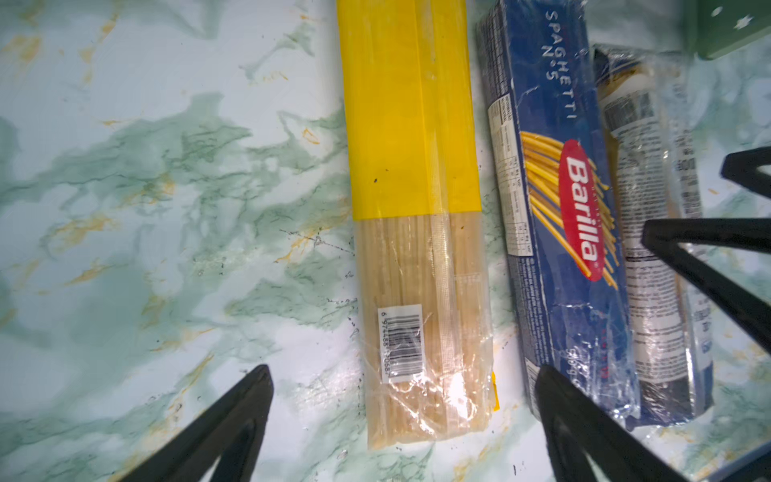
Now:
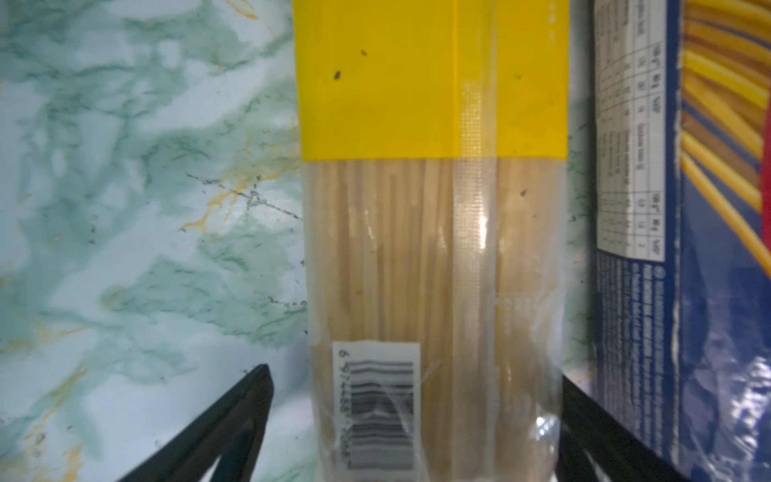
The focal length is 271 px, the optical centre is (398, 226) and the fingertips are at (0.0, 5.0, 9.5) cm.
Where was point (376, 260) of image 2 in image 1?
[397, 264]
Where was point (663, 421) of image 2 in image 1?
[545, 339]
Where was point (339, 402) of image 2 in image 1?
[382, 340]
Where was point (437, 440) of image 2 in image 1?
[433, 354]
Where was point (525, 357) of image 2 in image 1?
[472, 305]
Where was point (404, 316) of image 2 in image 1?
[412, 291]
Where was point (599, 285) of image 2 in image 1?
[511, 274]
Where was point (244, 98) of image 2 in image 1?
[312, 185]
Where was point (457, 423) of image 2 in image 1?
[443, 342]
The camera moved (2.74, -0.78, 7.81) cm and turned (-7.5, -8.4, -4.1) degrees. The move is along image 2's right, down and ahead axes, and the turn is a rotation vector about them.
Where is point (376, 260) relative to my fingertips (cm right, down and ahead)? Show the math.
In image 1: (397, 264)
Lens distortion: small
Corrected for the turn = (397, 264) rotated by (7.5, 8.4, 4.1) degrees = (435, 230)
Shift in x = 435 - 376 = 59 px
Pixels from centre = 435 - 398 = 37 px
Depth = (focal length * move right - pixels from centre * move ahead) / shift = (271 * 2.74 - 37 * 7.81) / 59 = (742.54 - 288.97) / 59 = 453.57 / 59 = 7.7 cm
Right of the camera = (x - centre x) * depth / focal length = (376 - 398) * 7.7 / 271 = -0.6 cm
Down from the camera = (y - centre y) * depth / focal length = (260 - 226) * 7.7 / 271 = 1.0 cm
Offset = (right, down, depth) - fingertips = (-0.6, 1.0, 7.7) - (0.0, 5.0, 9.5) = (-0.6, -4.0, -1.8) cm
Is that point where the fingertips would close? no
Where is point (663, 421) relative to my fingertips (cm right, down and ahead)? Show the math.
In image 1: (545, 339)
Lens distortion: small
Corrected for the turn = (545, 339) rotated by (7.5, 8.4, 4.1) degrees = (584, 319)
Shift in y = 319 - 421 = -102 px
Pixels from centre = 319 - 226 = 93 px
Depth = (focal length * move down - pixels from centre * move ahead) / shift = (271 * (-0.78) - 93 * 7.81) / (-102) = (-211.38 - 726.33) / (-102) = -937.71 / (-102) = 9.2 cm
Right of the camera ~ 9.0 cm
Down from the camera ~ 6.3 cm
Offset = (right, down, depth) - fingertips = (9.0, 6.3, 9.2) - (0.0, 5.0, 9.5) = (9.0, 1.3, -0.3) cm
Is that point where the fingertips would close? no
